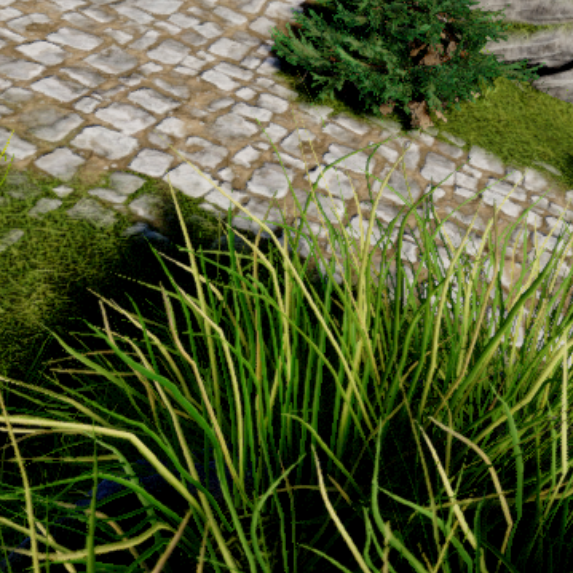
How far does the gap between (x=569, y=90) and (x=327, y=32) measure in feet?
9.74

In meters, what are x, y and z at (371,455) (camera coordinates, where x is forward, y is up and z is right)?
(1.24, -0.38, 0.21)

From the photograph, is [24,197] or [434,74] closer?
[24,197]

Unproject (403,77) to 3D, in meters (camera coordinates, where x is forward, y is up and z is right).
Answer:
(4.41, 1.96, 1.09)

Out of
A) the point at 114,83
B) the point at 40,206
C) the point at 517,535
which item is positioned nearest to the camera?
the point at 517,535

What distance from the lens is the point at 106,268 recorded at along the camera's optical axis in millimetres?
3292

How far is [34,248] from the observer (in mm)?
3325

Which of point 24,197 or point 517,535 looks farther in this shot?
point 24,197

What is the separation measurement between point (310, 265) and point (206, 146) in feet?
4.56

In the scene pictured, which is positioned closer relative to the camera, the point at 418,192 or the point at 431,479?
the point at 431,479

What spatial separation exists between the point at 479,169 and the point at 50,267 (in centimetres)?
340

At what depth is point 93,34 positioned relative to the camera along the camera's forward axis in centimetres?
482

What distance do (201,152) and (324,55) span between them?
157cm

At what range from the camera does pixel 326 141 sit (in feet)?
14.1

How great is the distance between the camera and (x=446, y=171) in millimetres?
4247

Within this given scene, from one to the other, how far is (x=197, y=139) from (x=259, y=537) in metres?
3.38

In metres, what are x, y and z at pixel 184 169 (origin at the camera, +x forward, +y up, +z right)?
(3.87, 0.89, -0.73)

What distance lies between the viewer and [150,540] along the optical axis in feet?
4.38

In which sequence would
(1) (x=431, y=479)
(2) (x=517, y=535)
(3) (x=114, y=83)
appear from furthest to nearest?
(3) (x=114, y=83) → (1) (x=431, y=479) → (2) (x=517, y=535)

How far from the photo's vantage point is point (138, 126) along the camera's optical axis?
13.5ft

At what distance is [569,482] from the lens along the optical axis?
39.9 inches

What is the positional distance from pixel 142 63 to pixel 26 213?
1.96 meters

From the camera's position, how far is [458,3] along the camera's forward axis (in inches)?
167
